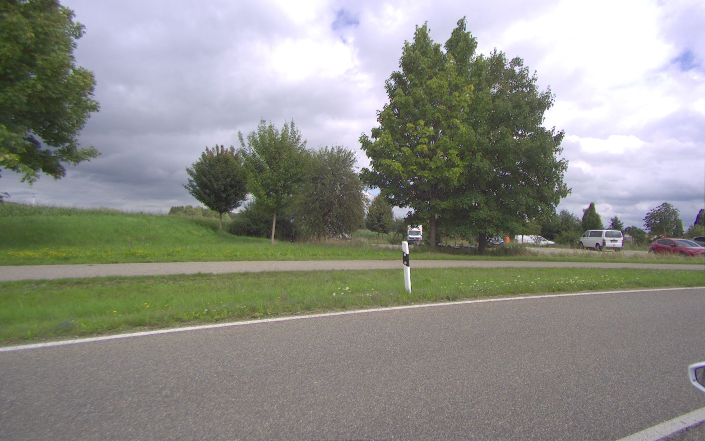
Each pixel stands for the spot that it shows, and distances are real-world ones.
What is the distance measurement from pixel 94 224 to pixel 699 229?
7292cm

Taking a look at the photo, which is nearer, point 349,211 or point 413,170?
point 413,170

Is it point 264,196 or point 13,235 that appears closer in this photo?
point 13,235

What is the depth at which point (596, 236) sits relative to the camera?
34.6 metres

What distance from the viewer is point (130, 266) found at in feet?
28.4

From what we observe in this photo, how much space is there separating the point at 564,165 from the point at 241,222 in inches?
1067

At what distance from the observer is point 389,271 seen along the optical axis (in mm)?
10144

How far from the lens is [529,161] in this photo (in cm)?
1684

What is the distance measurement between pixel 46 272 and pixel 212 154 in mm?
21802

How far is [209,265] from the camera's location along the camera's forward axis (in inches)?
371

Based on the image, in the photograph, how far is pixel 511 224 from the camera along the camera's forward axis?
16466mm

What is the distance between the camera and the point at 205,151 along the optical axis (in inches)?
1140

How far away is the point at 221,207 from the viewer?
1144 inches

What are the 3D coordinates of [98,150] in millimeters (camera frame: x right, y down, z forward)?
(-9168, -2514, 12941)

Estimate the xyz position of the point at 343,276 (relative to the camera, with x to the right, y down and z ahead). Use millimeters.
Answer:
(-296, 1286, 9032)

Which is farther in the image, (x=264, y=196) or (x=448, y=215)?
(x=448, y=215)

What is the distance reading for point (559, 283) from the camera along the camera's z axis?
8070 millimetres

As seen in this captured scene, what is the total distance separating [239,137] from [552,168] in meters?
16.7

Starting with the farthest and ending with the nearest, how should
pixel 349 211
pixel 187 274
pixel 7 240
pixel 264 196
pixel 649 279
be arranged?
pixel 349 211 > pixel 264 196 > pixel 7 240 > pixel 649 279 > pixel 187 274

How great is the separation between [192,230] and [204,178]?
24.2ft

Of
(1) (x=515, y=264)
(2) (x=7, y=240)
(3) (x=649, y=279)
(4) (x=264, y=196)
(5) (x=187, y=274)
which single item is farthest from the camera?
(4) (x=264, y=196)

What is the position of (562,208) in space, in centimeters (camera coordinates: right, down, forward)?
(3767, -261, 6567)

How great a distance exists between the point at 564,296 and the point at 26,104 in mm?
15043
